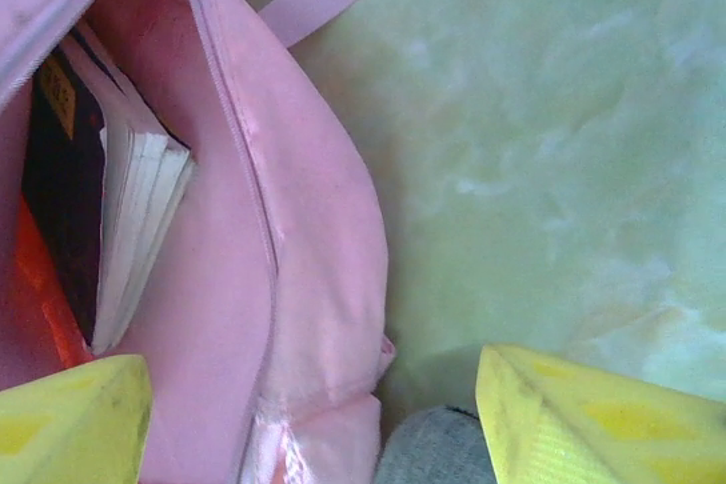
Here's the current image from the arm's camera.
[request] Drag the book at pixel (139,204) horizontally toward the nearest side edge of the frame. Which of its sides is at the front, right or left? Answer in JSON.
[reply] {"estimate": "left"}
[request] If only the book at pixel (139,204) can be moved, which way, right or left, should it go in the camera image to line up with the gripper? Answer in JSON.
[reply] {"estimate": "right"}
